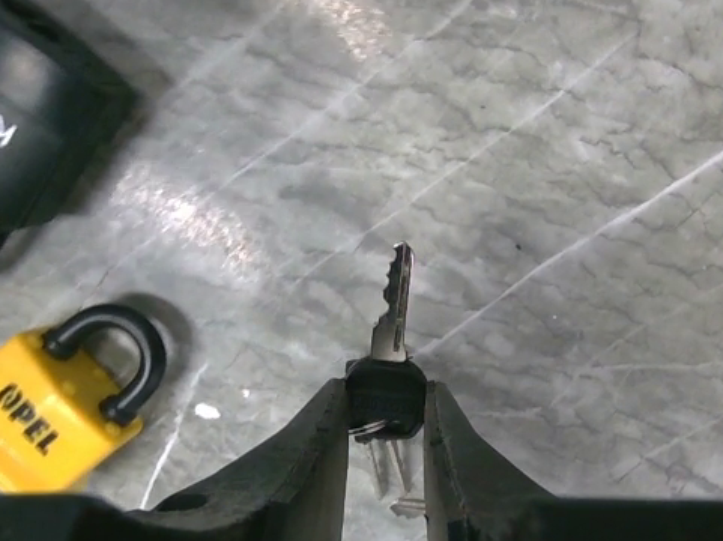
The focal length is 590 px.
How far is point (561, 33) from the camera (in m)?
0.161
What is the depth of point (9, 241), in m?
0.181
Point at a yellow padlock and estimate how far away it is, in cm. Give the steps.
Position in the image: (38, 415)
Edge pixels: (19, 335), (101, 459)
Apparent size = sqrt((101 - 19)**2 + (459 - 335)**2) = 149 px
Physical size ~ 4.2 cm
Depth = focal length * physical size / apparent size = 590 * 4.2 / 149 = 16.6 cm
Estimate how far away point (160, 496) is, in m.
0.206
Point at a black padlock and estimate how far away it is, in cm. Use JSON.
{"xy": [17, 102], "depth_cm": 14.4}
